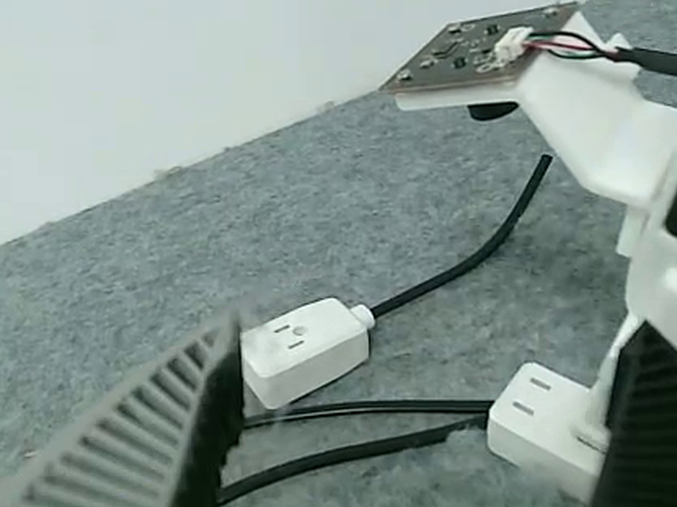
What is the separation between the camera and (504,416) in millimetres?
249

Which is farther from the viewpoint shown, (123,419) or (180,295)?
(180,295)

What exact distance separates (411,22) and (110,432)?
0.460 m

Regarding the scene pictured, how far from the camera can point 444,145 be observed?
1.407 feet

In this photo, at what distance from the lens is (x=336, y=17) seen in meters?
0.480

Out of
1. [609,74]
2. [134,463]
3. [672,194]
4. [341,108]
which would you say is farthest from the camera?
[341,108]

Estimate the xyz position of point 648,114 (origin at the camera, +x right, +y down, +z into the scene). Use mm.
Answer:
(75, -34, 180)

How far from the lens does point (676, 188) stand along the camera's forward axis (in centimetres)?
14.3

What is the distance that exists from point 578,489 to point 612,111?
123mm

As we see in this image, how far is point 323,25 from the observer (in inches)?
18.85

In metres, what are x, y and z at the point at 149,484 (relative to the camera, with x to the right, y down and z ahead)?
(-0.021, 0.026, 0.085)

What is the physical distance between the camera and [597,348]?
0.283 m

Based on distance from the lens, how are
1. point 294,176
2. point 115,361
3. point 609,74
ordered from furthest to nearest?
1. point 294,176
2. point 115,361
3. point 609,74

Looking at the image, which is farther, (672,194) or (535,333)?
(535,333)

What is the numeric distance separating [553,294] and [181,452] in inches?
9.74

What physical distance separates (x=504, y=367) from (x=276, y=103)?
27.1 centimetres

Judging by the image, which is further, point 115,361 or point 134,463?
point 115,361

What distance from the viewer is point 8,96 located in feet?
1.371

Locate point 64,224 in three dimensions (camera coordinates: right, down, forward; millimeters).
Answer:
(-176, -19, 469)

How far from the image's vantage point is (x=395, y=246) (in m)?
0.364

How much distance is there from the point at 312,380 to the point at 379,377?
0.089 ft

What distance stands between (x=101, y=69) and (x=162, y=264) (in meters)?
0.127

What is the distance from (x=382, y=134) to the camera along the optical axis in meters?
0.458
